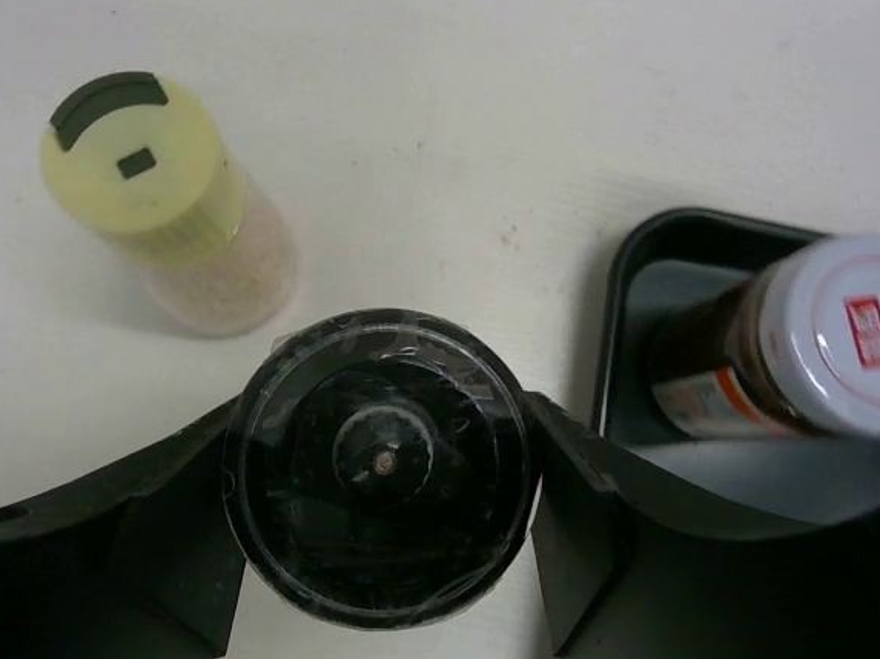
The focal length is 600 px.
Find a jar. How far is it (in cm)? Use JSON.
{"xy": [802, 352], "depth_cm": 17.1}
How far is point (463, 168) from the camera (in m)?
0.278
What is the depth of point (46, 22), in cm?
27.9
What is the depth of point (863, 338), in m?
0.173
